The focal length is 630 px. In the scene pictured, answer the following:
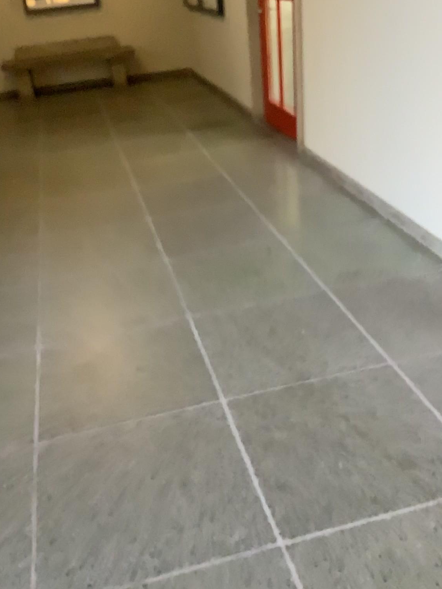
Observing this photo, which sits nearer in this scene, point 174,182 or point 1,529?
point 1,529

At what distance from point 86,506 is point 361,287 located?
1.70 meters

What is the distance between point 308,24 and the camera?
14.9ft

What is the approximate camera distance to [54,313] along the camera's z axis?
3.12 metres

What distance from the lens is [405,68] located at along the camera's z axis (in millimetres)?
3278

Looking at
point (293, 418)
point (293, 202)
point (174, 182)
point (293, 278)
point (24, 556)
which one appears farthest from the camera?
point (174, 182)

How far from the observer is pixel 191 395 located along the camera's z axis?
245 cm

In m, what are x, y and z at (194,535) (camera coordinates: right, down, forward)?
(-0.08, 0.71, 1.86)

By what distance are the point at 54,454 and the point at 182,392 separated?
532 millimetres

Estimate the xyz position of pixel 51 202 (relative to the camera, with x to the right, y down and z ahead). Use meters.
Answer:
(-1.25, -0.67, 4.61)

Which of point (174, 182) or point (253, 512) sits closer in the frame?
point (253, 512)

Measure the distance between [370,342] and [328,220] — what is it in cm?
139

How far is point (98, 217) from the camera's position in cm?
426

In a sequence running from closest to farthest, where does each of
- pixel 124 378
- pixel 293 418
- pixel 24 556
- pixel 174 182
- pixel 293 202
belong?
pixel 24 556, pixel 293 418, pixel 124 378, pixel 293 202, pixel 174 182

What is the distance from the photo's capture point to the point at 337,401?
2.34 metres

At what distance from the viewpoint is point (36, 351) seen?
283 cm

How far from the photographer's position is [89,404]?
245 cm

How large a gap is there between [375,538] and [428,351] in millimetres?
984

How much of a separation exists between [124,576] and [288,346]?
1.22 metres

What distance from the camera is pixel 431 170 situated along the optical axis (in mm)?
3213

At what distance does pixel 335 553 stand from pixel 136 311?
164 cm

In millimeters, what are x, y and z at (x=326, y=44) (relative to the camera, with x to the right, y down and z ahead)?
(725, -1722, 4287)

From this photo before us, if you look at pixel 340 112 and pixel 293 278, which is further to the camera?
pixel 340 112
